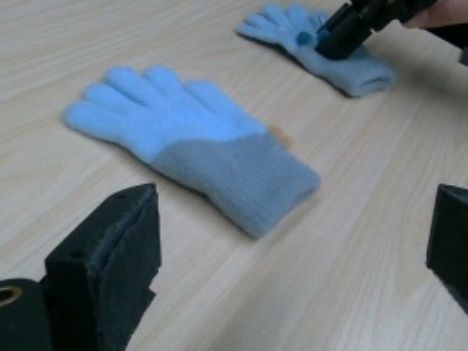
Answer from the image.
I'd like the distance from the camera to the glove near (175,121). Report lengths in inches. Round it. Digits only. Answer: 8
